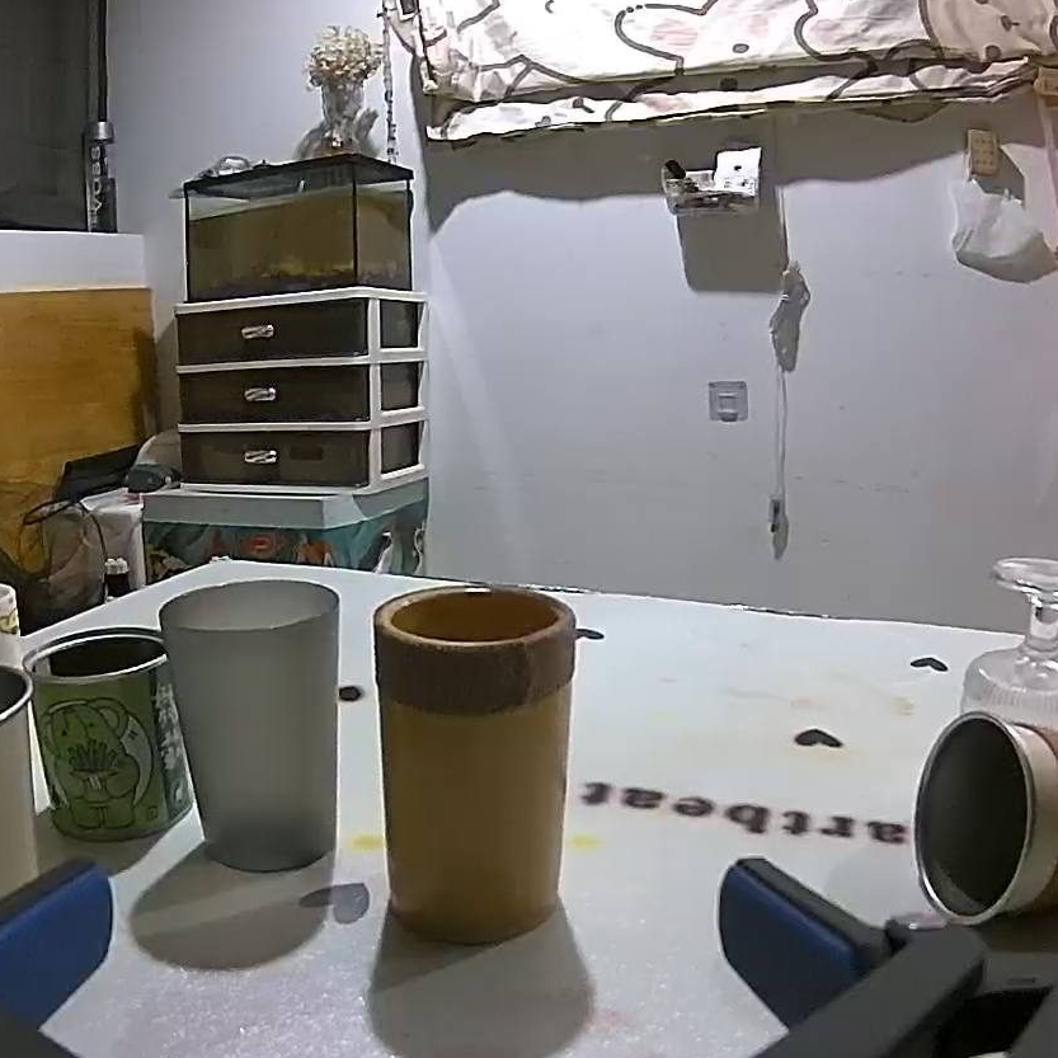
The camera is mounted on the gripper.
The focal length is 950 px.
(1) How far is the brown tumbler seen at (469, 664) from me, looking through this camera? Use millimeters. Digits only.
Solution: 303
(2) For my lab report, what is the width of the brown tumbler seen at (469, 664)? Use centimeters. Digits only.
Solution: 6.5
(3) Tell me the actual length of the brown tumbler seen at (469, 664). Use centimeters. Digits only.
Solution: 13.3
